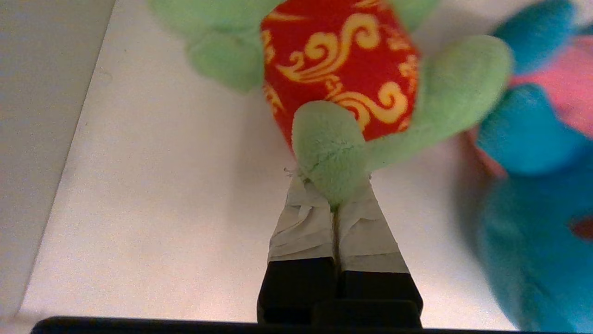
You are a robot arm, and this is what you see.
Can you see whether the spot at pixel (544, 247) or the spot at pixel (114, 28) is farther from the camera?
Answer: the spot at pixel (114, 28)
From where this photo was taken, how far away is the teal toy at (533, 185)? A rough figure will do. Don't use digits.
Answer: seventeen centimetres
depth of the spot at pixel (128, 181)
A rough figure will do. Don't use digits.
Answer: twenty centimetres
The spot at pixel (119, 155) and the spot at pixel (104, 280): distance? A rough figure will do. Don't use digits.
Answer: eight centimetres
Along the viewing direction, how far away is the spot at pixel (227, 144)? A rough figure will do. Don't use digits.
Answer: twenty-one centimetres
Has the spot at pixel (104, 280) got more than 9 centimetres of space between it and the camera?
Answer: yep
the depth at the spot at pixel (238, 89)? A rough figure will do. Don't use digits.
Answer: twenty-one centimetres
In this picture, how far from the camera is the spot at pixel (119, 155)? A rough figure will do. Don't use digits.
Answer: twenty centimetres
